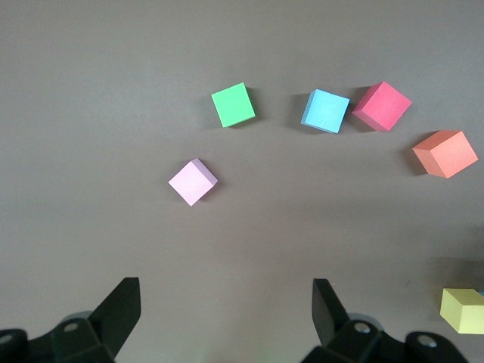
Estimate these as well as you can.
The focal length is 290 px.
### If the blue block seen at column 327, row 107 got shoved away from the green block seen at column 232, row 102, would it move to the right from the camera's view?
yes

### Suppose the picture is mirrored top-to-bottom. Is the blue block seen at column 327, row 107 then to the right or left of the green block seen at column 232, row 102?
right

